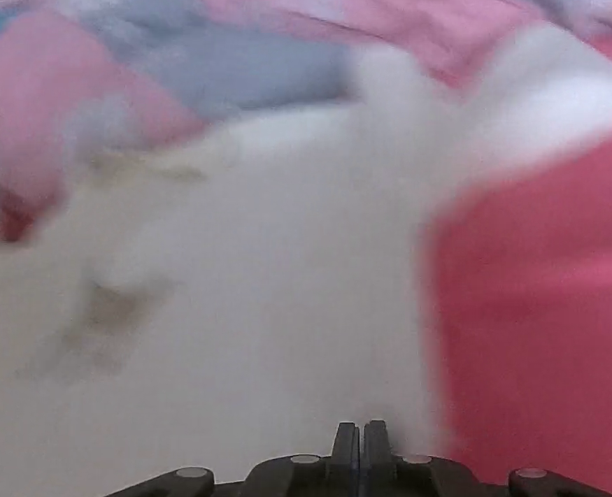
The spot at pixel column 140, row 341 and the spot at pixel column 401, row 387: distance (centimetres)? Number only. 16.1
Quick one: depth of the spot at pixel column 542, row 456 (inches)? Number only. 5.9
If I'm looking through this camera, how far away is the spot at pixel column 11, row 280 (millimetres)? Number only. 414
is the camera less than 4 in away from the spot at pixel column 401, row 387 No.
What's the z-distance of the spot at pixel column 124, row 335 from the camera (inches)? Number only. 11.6
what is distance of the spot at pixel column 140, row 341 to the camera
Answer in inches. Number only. 11.1
